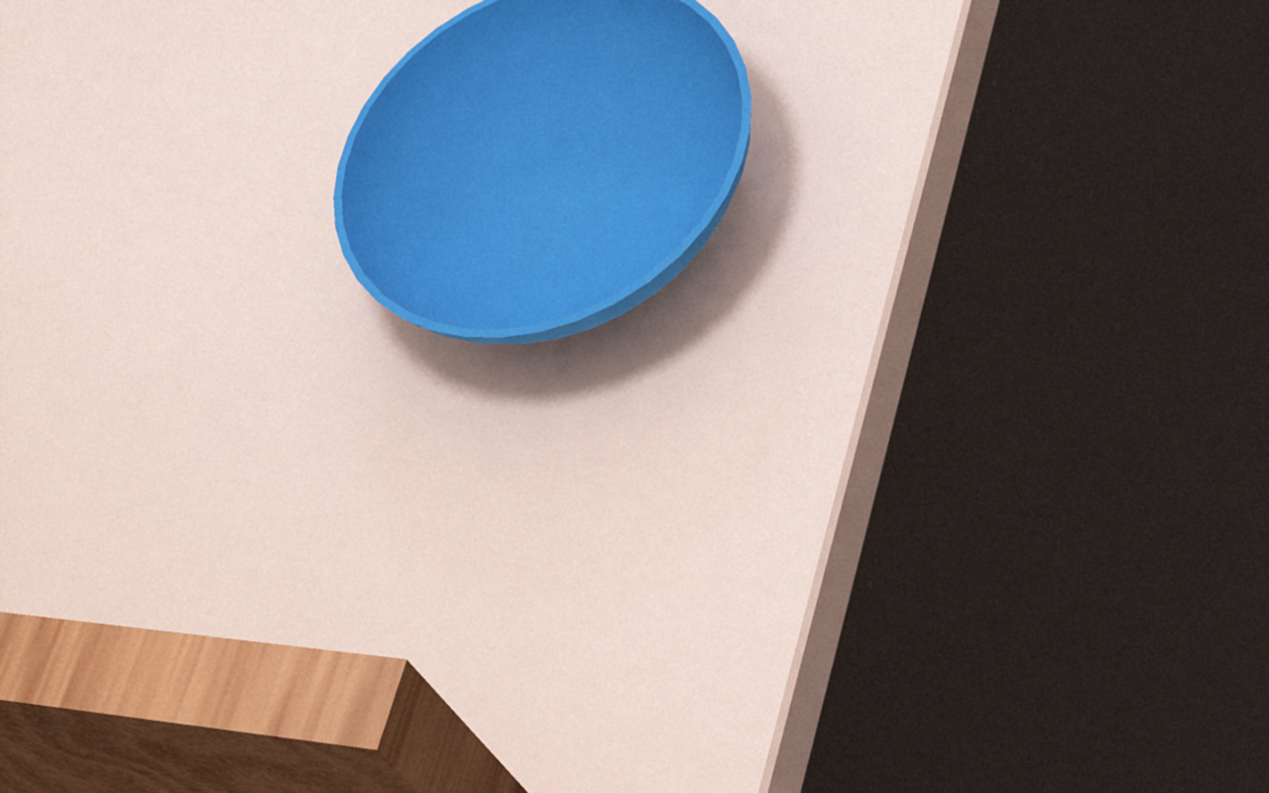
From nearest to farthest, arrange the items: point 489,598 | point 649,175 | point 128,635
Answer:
point 128,635, point 489,598, point 649,175

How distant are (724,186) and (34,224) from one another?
0.286 meters

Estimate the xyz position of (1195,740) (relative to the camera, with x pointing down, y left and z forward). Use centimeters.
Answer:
(17.7, -28.8, 137.7)

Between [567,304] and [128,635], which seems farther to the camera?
[567,304]

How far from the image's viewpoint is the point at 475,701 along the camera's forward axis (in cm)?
80.6

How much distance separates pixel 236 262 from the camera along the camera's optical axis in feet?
3.057

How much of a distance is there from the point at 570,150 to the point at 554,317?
2.79 inches

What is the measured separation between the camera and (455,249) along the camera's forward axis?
0.894 m

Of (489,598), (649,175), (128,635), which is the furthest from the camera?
(649,175)

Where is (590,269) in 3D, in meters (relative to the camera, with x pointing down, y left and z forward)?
(-0.041, 0.014, 0.873)

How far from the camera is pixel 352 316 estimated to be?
0.901m

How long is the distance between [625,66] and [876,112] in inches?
3.52

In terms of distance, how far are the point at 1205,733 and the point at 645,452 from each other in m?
0.636

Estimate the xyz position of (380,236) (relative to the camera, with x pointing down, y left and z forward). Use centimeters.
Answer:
(-5.3, 8.4, 88.6)

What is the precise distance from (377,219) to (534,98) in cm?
7.1

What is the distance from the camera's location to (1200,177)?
1.555 metres

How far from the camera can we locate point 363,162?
2.933 feet

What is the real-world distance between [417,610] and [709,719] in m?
0.107

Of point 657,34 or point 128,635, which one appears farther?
point 657,34

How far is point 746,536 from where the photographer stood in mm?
804

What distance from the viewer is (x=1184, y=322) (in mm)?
1508

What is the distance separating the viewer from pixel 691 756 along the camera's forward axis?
2.533ft
